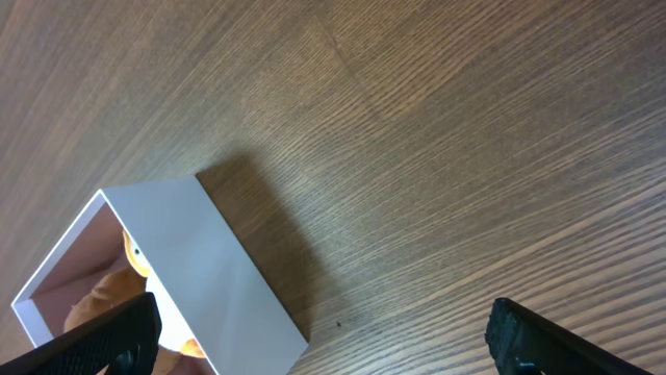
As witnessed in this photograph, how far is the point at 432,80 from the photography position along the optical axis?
0.23 m

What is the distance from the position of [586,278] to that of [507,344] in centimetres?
17.2

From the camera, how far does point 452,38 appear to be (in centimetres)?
22.2

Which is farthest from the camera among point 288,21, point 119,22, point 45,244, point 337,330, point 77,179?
point 45,244

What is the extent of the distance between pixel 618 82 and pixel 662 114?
2.8cm

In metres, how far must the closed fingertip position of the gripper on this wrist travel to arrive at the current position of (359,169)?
0.17

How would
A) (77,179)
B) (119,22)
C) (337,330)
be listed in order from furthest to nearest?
(77,179) → (119,22) → (337,330)

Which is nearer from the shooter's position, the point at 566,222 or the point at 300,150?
the point at 566,222

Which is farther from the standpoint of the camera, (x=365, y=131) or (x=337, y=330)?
(x=337, y=330)

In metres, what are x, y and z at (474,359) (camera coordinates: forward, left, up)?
(0.245, -0.106, -0.127)

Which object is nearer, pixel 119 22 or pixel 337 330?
pixel 337 330

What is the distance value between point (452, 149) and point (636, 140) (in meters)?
0.10

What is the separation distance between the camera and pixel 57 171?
0.40m

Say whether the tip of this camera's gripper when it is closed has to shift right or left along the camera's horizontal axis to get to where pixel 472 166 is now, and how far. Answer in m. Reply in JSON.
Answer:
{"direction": "right", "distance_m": 0.097}

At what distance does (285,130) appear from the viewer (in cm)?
27.8

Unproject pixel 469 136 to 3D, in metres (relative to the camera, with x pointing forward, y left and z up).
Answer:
(0.226, -0.094, 0.033)

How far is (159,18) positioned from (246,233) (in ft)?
0.71

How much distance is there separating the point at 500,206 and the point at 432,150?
5.8 centimetres

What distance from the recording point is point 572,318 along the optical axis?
0.714ft

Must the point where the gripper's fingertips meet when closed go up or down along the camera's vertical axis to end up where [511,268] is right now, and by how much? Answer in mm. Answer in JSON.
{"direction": "down", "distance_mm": 21}

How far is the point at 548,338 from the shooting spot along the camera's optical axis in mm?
72

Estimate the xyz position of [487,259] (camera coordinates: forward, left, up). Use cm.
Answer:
(23.3, -10.9, -5.1)

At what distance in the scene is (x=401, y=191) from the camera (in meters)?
0.25

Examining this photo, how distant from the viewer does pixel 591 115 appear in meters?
0.20

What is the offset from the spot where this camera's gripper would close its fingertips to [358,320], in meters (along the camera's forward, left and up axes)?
(0.182, -0.024, -0.075)

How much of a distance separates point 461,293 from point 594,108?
0.475 ft

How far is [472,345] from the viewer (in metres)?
0.24
